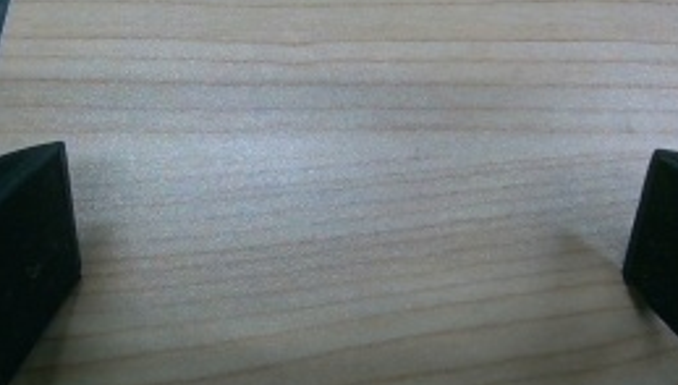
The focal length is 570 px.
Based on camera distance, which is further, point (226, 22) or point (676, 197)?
point (226, 22)

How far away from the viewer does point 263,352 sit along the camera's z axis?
9.6 centimetres

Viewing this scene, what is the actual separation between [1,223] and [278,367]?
5.0 centimetres

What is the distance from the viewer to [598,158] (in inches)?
4.38

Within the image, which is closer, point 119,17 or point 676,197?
point 676,197

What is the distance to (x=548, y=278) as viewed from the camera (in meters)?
0.103

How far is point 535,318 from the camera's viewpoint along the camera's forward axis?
101 mm

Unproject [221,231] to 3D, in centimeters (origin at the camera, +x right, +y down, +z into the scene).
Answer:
(-2.1, 0.7, 10.2)

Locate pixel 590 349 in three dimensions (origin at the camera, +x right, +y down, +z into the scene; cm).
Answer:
(4.2, 2.6, 10.0)

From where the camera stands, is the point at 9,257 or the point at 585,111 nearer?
the point at 9,257

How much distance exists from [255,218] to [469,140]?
4.4 cm

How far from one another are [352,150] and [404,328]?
34 millimetres

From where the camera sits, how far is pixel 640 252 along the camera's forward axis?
92mm

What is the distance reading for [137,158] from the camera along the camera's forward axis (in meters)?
0.106

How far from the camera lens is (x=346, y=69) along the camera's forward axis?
11.5 cm

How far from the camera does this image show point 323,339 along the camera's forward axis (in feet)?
0.320

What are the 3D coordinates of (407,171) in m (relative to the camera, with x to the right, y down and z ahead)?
(0.013, -0.004, 0.108)

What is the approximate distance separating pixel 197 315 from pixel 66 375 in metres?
0.023

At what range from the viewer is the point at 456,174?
0.109 metres

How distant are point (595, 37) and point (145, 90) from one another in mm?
94

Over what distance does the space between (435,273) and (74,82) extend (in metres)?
0.080
